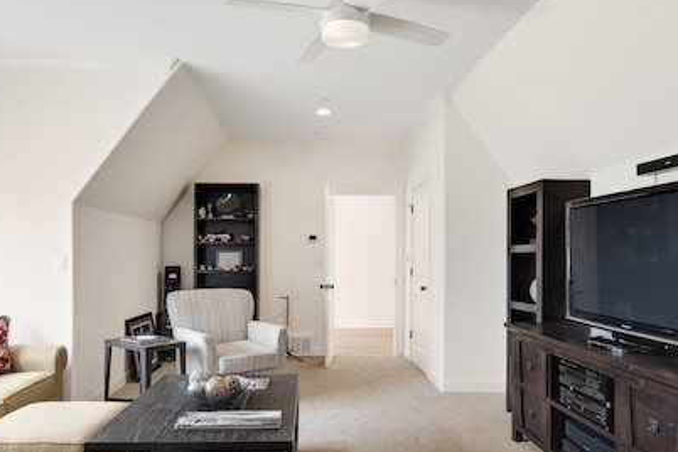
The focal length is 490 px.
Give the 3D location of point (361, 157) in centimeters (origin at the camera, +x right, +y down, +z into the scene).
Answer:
(26, -78, 586)

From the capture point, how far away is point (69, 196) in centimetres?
357

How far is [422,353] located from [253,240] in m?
2.28

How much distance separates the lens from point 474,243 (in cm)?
427

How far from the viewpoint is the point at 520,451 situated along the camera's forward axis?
289cm

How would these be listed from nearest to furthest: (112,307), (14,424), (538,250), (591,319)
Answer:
1. (14,424)
2. (591,319)
3. (538,250)
4. (112,307)

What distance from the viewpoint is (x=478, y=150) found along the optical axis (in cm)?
431

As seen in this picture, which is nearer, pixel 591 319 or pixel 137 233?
pixel 591 319

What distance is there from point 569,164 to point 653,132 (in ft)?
2.80

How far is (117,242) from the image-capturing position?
14.2 ft

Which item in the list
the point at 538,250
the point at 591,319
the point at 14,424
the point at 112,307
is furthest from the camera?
the point at 112,307

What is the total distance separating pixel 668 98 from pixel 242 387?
2.53 metres

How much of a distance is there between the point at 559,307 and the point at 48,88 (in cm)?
396

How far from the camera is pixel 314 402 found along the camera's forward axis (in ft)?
12.6

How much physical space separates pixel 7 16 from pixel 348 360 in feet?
14.1

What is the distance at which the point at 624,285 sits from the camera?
2.42m

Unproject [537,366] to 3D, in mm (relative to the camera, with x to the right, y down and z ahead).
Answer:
(1139, 818, 2776)

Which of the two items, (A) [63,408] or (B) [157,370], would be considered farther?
(B) [157,370]

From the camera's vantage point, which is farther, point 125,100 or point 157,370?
point 157,370

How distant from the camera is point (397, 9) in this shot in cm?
288

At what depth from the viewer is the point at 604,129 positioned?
9.75ft

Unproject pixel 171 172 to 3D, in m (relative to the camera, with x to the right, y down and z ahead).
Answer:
(-1.65, -0.50, 4.84)

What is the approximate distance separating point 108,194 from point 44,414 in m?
2.19
